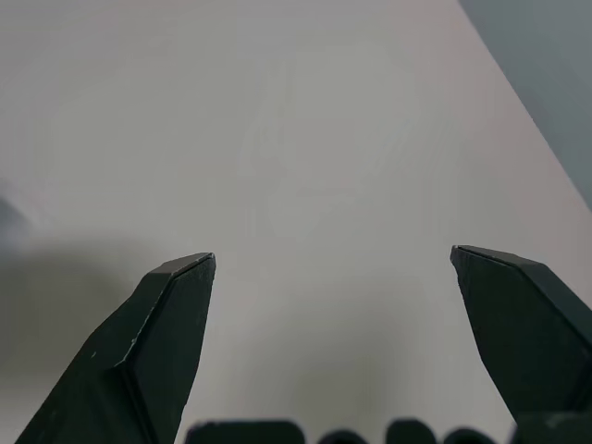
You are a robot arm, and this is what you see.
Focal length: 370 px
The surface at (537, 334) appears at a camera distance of 69 mm.
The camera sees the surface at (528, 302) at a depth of 71 mm.
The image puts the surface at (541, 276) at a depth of 73 mm.
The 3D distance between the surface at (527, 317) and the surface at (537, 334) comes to 4 mm.
